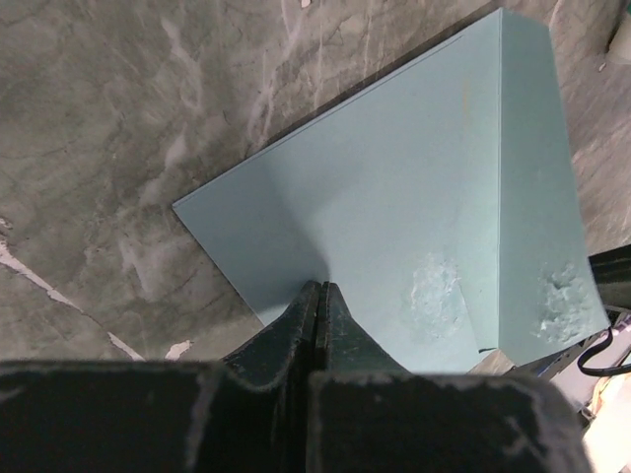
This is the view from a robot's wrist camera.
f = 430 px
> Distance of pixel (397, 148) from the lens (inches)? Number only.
5.3
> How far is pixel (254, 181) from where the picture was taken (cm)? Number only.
11.4
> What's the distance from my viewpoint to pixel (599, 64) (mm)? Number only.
174
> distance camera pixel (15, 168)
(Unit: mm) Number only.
86
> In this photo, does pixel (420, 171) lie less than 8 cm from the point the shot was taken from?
No.
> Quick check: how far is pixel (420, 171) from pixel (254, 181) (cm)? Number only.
6.2
